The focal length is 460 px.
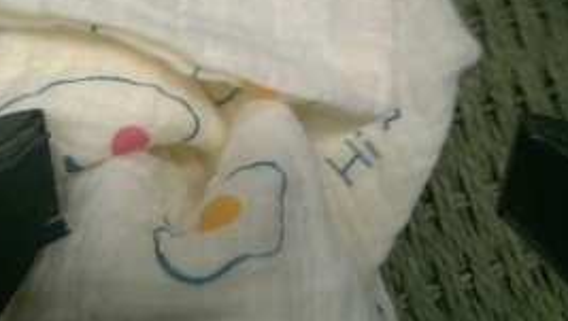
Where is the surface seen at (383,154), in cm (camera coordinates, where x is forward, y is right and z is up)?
(11.5, 2.4, 0.2)

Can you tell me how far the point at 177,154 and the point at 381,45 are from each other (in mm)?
56

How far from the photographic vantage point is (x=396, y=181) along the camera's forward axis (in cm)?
11.7

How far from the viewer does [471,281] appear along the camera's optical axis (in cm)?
14.8

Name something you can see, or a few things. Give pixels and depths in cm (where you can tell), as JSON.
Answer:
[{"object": "cloth", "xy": [222, 203]}, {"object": "basket", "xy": [475, 288], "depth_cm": 14.8}]

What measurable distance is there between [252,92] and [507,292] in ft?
0.340

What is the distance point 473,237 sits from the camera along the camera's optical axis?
148 millimetres

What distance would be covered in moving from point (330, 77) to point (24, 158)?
6.7 centimetres

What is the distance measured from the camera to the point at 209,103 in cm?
10.5

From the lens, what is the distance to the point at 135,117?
94 millimetres

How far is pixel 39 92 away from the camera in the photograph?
92 mm

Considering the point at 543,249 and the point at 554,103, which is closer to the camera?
the point at 543,249

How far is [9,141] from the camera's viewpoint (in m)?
0.073

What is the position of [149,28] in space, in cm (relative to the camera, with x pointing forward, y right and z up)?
(9.7, -2.9, 2.9)

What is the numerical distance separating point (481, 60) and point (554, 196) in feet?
0.257

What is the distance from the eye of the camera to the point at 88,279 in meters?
0.080

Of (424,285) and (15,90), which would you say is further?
(424,285)

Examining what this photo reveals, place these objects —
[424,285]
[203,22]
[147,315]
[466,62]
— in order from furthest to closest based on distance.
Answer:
1. [424,285]
2. [466,62]
3. [203,22]
4. [147,315]
